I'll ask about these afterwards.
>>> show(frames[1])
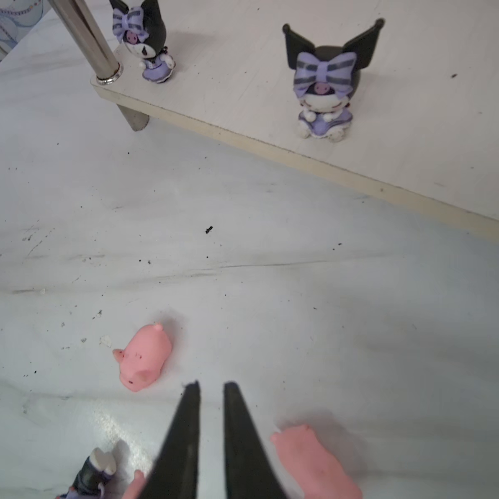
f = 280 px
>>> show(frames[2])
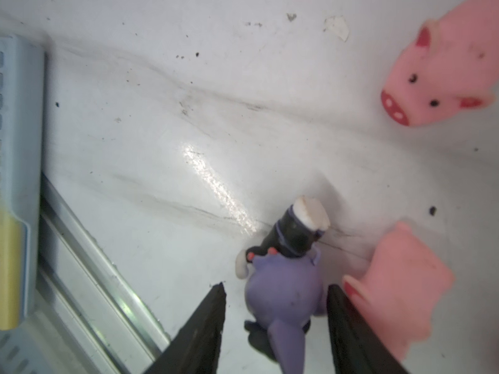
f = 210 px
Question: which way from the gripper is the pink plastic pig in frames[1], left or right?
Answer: left

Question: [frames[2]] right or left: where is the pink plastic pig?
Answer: right

